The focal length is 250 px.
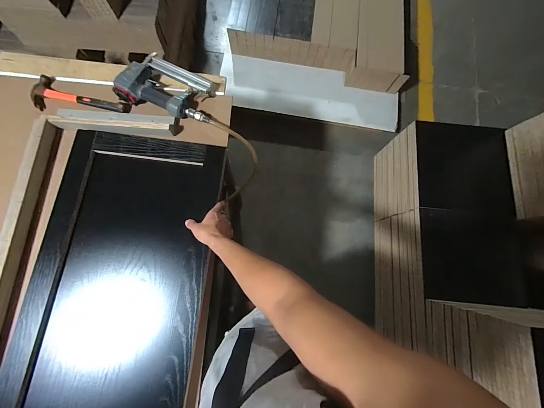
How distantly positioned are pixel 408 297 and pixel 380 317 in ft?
0.827

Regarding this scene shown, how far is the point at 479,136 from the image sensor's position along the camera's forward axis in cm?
122.7

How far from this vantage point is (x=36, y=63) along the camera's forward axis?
2.427 ft

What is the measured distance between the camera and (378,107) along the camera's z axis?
1549 millimetres

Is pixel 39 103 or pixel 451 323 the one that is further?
pixel 451 323

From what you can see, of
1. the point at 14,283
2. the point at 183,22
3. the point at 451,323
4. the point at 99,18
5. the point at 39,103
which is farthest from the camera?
the point at 183,22

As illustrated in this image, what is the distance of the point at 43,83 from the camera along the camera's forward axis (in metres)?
0.710

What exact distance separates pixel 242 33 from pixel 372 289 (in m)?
1.647

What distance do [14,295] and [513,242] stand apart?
1718 mm

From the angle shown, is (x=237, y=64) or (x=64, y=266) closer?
(x=64, y=266)

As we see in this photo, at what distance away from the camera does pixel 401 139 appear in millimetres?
1194

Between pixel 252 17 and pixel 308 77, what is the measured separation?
1.532ft

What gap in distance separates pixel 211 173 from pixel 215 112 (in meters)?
0.201

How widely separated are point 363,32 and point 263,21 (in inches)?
23.81

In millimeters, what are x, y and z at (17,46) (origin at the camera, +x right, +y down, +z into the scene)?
(-1225, -756, 1187)

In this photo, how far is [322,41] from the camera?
146.2cm

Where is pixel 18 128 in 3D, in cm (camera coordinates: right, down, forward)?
(-82.7, -24.6, 80.4)

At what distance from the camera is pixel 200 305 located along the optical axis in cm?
61.0

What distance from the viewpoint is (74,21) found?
3.571 feet

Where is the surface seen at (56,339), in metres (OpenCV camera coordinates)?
(-0.501, 0.313, 0.573)

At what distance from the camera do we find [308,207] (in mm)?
1494

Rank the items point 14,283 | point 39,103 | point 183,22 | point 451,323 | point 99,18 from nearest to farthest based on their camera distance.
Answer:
point 14,283, point 39,103, point 451,323, point 99,18, point 183,22
